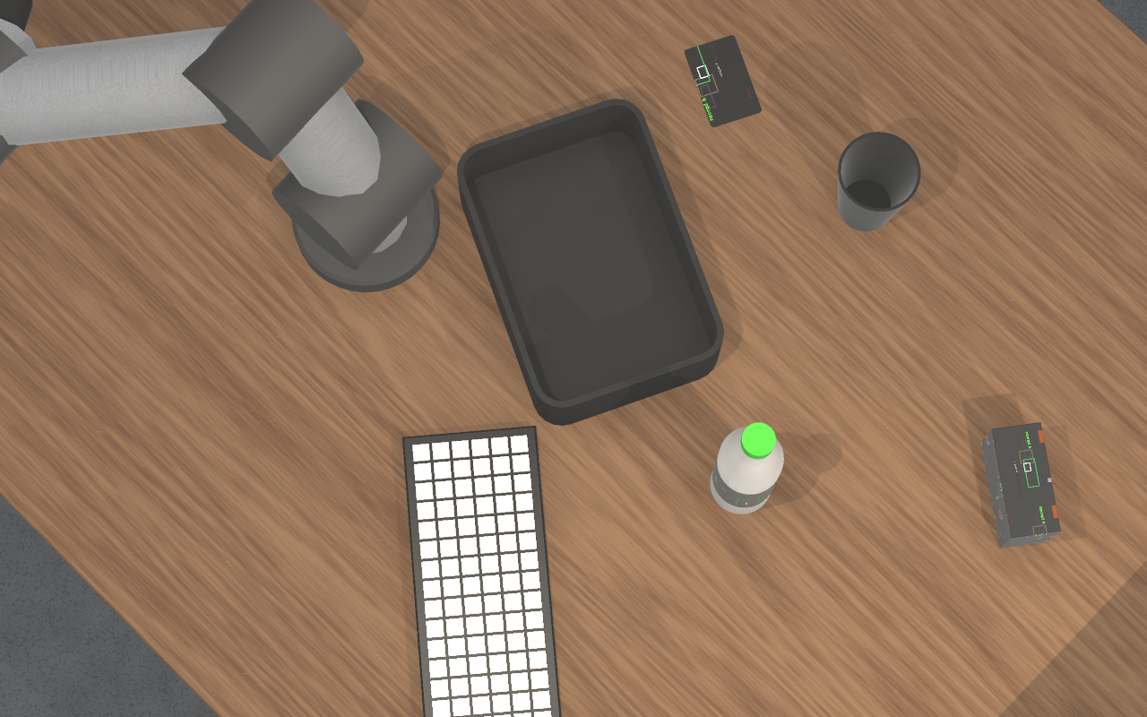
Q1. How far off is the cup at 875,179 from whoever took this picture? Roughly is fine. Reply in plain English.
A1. The cup at 875,179 sits about 2.6 m away.

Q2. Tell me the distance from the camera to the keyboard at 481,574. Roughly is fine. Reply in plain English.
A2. The camera is 2.5 m from the keyboard at 481,574.

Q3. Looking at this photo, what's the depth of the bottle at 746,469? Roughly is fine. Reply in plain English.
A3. 2.3 m from the camera.

